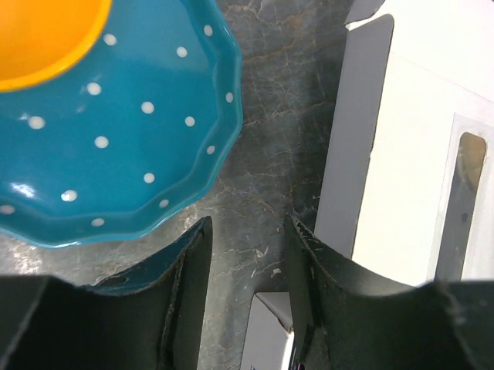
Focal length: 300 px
- the box at (268, 346) L/R of the jaws: Right.
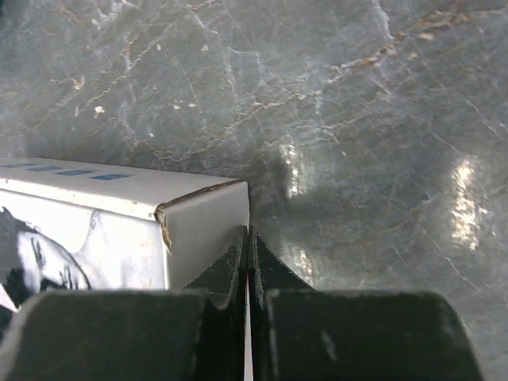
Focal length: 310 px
- the box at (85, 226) L/R of the jaws: Left.
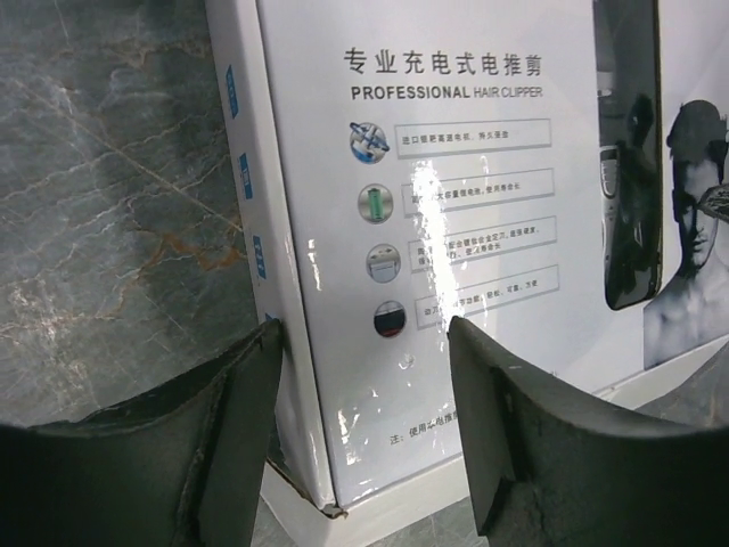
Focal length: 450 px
- the box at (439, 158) L/R of the jaws: Right.
